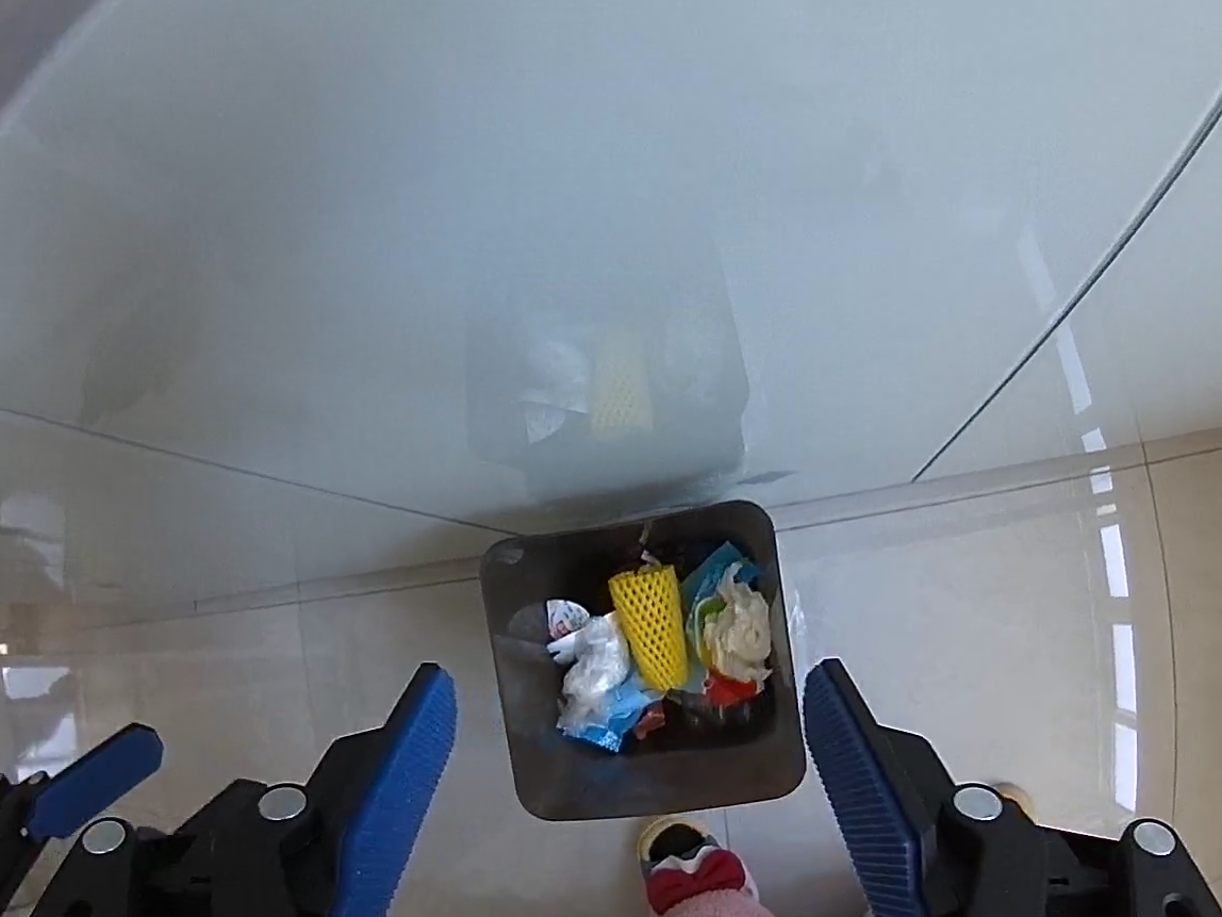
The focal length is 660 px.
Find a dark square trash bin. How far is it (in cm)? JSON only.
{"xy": [692, 762], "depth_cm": 46.3}
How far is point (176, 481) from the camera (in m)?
0.273
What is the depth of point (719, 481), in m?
0.481
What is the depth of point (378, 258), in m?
0.133
